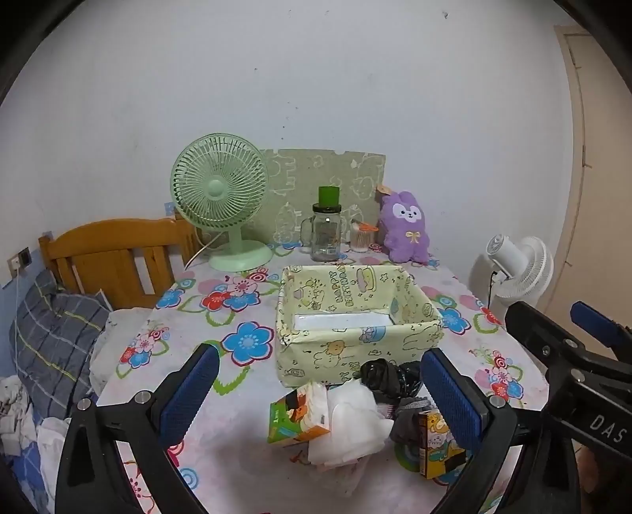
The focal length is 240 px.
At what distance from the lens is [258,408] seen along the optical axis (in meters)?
0.25

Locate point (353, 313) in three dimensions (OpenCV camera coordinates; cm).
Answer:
(6.0, 6.3, 40.8)

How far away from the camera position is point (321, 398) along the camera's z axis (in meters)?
0.21

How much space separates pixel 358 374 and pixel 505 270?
724mm

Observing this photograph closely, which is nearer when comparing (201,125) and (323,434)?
(323,434)

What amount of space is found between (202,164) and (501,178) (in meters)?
0.97

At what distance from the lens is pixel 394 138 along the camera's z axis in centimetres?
61.0

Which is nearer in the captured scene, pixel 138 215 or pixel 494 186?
pixel 138 215

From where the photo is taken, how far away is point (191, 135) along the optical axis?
54.7cm

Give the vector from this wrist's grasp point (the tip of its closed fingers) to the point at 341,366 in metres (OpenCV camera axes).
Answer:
(0.026, 0.068, 0.134)

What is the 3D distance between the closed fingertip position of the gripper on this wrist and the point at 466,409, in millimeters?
85

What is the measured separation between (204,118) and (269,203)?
334 millimetres

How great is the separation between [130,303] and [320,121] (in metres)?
0.93

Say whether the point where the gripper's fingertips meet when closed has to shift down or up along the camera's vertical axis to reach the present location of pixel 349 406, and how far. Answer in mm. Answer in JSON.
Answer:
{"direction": "down", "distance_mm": 87}

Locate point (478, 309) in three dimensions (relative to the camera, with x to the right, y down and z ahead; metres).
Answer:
(0.340, 0.071, 0.435)

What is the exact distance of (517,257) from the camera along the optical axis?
2.033ft

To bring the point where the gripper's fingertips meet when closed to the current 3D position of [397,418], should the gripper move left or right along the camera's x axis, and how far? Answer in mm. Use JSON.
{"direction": "right", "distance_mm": 85}

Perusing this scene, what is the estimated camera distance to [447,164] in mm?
652

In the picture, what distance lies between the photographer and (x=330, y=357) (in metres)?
0.25

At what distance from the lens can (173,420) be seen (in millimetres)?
62

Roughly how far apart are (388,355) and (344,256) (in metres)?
0.41

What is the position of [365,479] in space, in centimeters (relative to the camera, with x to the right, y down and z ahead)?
(4.7, 20.3, 17.6)

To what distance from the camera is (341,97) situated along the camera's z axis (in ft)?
1.78

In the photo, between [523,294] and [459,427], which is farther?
[523,294]

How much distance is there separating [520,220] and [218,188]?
1.12m

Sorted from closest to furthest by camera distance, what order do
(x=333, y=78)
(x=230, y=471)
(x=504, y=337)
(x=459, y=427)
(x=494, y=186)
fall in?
(x=459, y=427) → (x=230, y=471) → (x=504, y=337) → (x=333, y=78) → (x=494, y=186)

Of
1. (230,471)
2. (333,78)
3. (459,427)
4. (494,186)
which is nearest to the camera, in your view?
(459,427)
